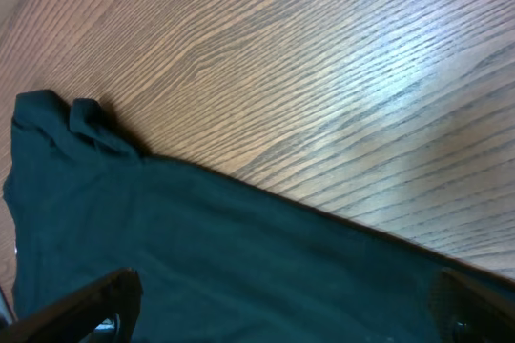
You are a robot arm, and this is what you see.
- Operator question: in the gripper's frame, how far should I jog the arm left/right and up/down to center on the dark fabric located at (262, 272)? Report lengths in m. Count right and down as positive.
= (-0.020, 0.128)
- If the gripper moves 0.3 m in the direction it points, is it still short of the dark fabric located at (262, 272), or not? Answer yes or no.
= no
